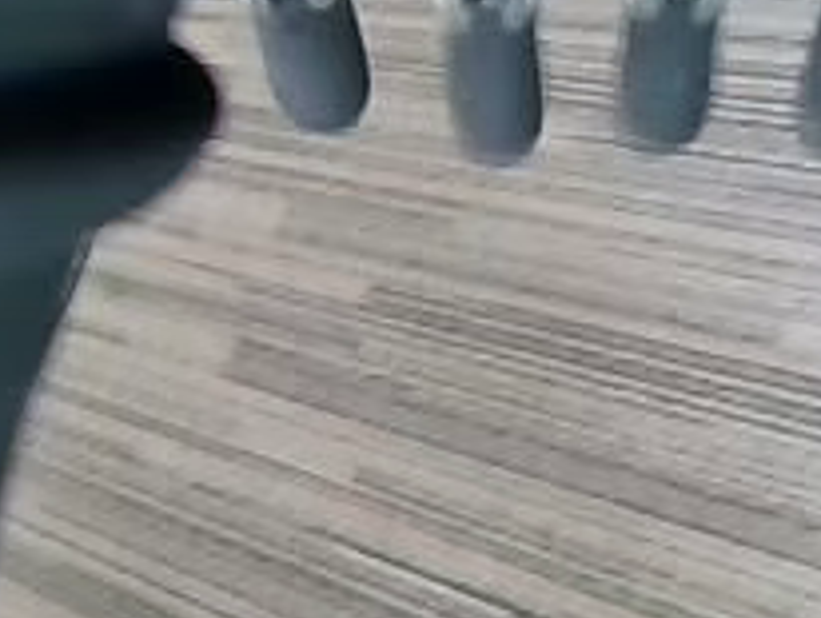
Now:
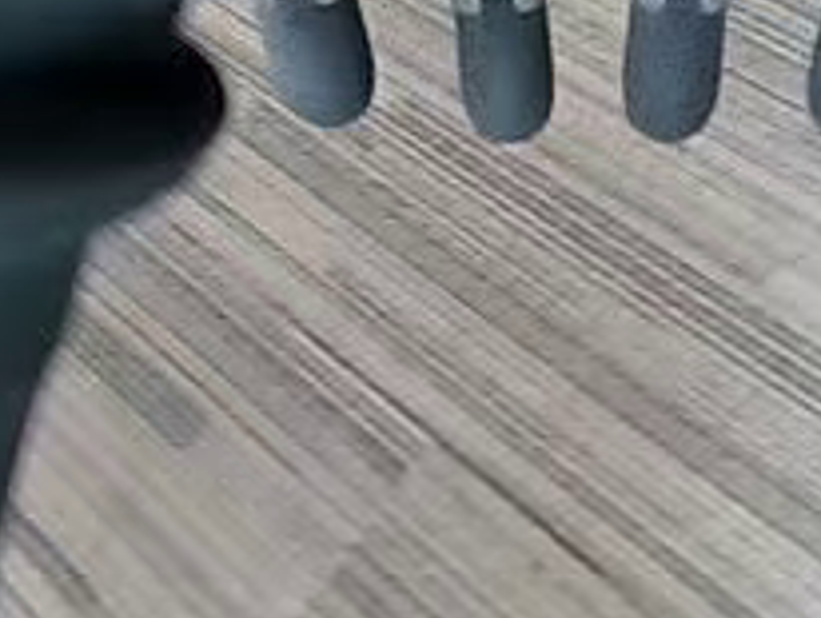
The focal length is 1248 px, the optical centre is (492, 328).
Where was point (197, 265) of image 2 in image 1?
[227, 515]
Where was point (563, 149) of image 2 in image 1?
[540, 280]
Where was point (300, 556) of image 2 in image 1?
out of view
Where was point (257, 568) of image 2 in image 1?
out of view
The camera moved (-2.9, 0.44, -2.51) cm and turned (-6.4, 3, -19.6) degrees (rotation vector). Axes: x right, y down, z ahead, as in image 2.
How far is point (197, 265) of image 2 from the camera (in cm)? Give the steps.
Match in image 1: (227, 515)
Lens distortion: small
Without the rotation = (227, 515) rotated by (6.4, -3, 19.6) degrees = (137, 267)
Parallax in x = 137 - 197 = -60 px
Pixels from centre = 137 - 492 = -355 px
Depth = (focal length * move right - pixels from centre * move ahead) / parallax = (1248 * (-2.9) - (-355) * (-2.51)) / (-60) = (-3619.2 - 891.05) / (-60) = -4510.25 / (-60) = 75.2 cm
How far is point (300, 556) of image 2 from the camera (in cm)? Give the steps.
Match in image 1: out of view, so can't triangulate
Depth ~ 67.4 cm
